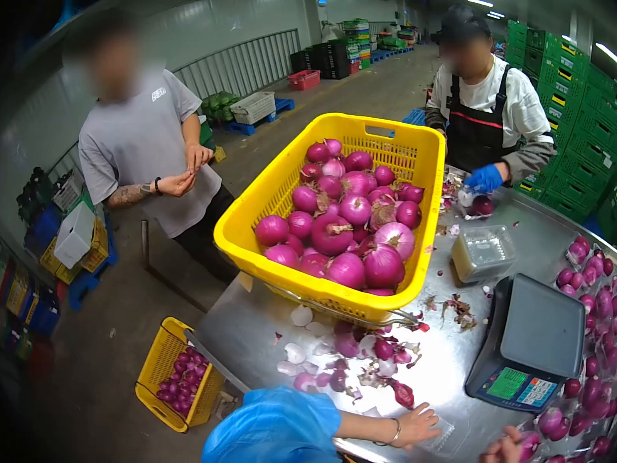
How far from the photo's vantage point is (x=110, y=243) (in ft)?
6.728

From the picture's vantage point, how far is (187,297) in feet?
2.861

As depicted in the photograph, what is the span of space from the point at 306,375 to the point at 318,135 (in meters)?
0.719

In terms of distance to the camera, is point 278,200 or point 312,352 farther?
point 278,200

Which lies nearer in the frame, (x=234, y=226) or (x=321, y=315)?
(x=234, y=226)

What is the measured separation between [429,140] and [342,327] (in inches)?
23.74

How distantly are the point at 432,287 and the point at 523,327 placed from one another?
30.6 cm

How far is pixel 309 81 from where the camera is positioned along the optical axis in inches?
177.95

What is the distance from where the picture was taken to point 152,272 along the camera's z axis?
0.816 meters

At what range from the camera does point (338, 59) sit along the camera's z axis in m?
4.992

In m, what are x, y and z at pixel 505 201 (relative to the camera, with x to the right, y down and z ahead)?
(0.807, -0.123, 0.722)

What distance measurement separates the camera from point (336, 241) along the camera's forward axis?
597 mm

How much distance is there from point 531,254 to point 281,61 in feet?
21.820

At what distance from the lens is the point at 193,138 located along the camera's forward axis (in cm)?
79.0

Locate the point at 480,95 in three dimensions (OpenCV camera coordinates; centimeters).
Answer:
(61.2, -50.0, 58.1)

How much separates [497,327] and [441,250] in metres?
0.324

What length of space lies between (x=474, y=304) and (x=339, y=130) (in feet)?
2.406

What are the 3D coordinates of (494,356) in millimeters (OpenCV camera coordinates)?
(433, 302, 370)

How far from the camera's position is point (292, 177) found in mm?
703

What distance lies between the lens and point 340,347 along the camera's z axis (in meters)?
0.551
